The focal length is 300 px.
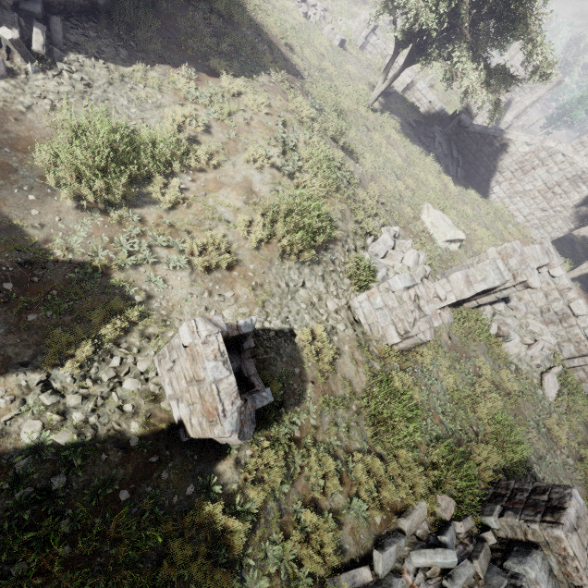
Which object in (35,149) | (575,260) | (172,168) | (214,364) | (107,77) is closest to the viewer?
(214,364)

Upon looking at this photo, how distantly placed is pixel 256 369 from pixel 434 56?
50.9 feet

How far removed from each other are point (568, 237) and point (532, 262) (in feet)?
63.0

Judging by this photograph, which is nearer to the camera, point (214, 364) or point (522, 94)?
point (214, 364)

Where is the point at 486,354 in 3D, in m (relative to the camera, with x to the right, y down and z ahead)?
(6.39, 2.01, 9.80)

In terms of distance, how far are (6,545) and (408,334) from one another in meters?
6.58

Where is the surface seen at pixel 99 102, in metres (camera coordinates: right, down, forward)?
(-4.53, -4.47, 6.90)

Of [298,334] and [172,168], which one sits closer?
[298,334]

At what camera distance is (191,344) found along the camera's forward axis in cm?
331

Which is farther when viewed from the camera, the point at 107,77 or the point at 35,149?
the point at 107,77

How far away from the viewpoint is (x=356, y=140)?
13685 mm

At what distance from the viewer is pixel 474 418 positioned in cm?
761

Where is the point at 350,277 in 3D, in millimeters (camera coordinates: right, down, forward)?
(1512, -424, 7863)

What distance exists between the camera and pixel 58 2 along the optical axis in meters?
7.33

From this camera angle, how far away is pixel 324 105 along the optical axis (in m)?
13.2

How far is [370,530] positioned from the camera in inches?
190

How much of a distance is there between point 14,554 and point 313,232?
22.2 feet

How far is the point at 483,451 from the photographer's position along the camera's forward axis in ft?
22.9

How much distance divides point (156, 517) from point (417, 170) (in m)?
17.6

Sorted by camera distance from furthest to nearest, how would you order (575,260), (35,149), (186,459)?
(575,260) > (35,149) > (186,459)

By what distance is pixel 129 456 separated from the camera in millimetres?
3858

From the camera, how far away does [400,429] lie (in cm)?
578

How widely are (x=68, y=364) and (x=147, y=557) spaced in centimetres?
256
